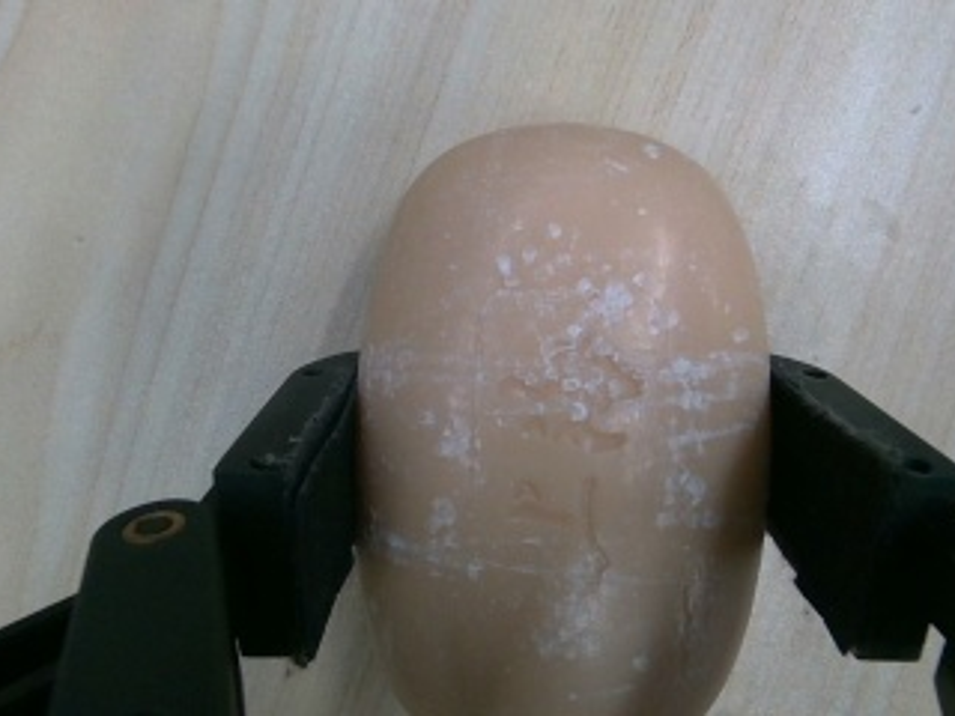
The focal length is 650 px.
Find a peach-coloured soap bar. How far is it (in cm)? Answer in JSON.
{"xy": [562, 434], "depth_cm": 7.2}
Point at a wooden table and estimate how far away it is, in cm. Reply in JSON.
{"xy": [61, 192], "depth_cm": 11.3}
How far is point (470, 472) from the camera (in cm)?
7.4
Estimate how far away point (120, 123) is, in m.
0.113
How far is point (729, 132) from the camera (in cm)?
11.3
